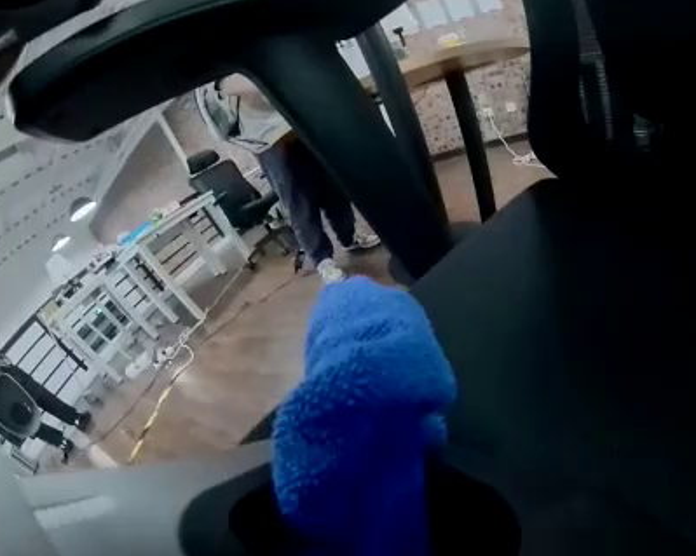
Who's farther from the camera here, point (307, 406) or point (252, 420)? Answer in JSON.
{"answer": "point (252, 420)"}

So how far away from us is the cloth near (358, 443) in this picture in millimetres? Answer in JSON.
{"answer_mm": 61}

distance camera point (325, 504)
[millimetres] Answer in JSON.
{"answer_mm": 57}

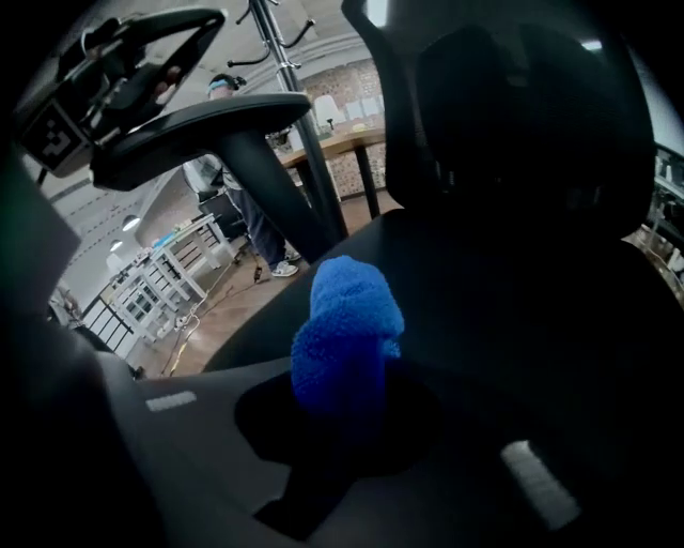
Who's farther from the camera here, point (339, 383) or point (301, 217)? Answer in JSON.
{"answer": "point (301, 217)"}

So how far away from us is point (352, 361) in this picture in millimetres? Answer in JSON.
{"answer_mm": 64}

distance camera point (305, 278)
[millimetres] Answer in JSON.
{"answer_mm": 198}

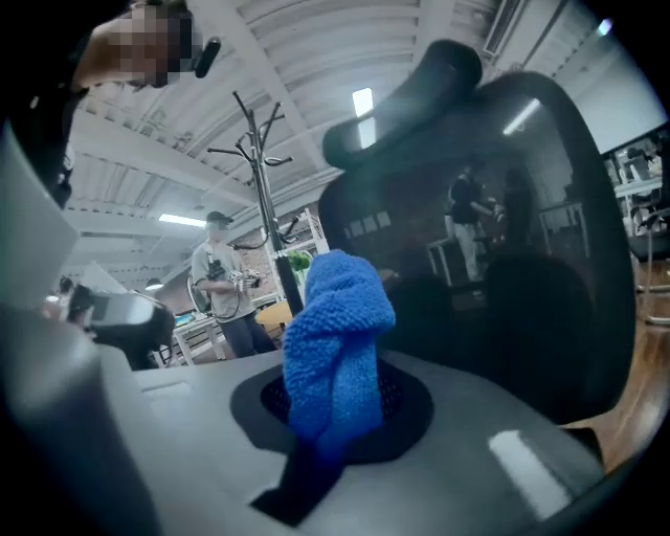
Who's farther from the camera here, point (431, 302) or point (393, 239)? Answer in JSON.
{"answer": "point (393, 239)"}

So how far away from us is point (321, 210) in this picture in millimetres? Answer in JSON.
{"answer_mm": 369}

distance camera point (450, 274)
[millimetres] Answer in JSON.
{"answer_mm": 172}

